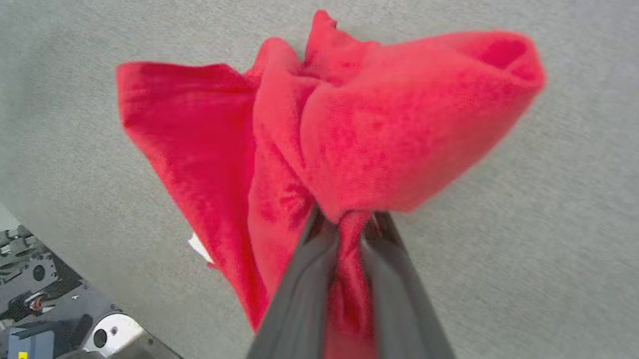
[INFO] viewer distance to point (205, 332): 25.5cm
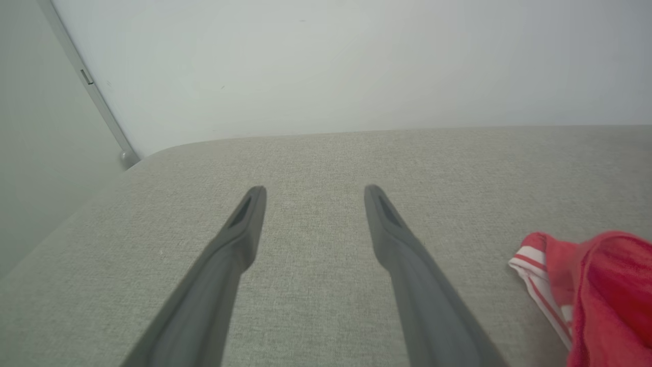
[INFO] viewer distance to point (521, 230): 20.8cm
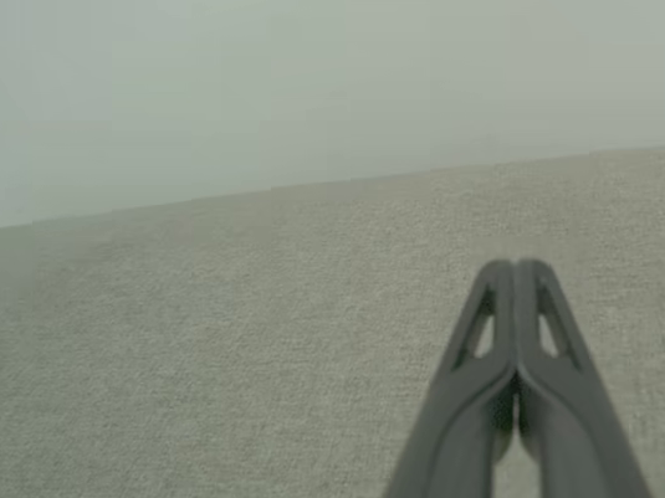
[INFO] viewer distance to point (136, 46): 73.8cm
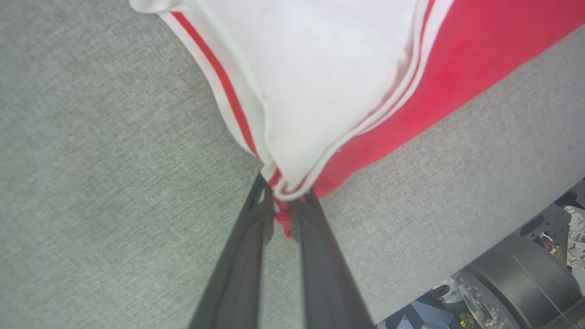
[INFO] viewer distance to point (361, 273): 15.6cm
